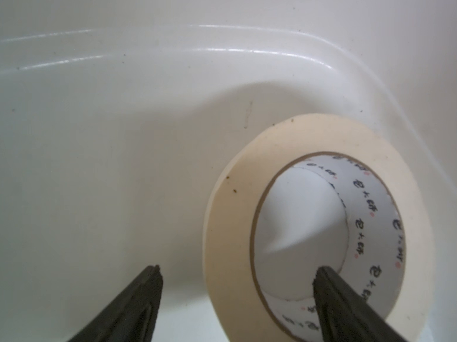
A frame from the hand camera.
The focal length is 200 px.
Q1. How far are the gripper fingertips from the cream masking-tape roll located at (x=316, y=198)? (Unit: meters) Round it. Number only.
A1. 0.07

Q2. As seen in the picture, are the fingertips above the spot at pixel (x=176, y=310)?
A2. yes

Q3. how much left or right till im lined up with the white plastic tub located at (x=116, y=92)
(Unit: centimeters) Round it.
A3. 7 to the left

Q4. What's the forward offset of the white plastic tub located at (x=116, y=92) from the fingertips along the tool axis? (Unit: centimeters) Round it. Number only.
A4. 5

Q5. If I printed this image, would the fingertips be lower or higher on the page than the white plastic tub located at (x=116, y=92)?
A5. lower

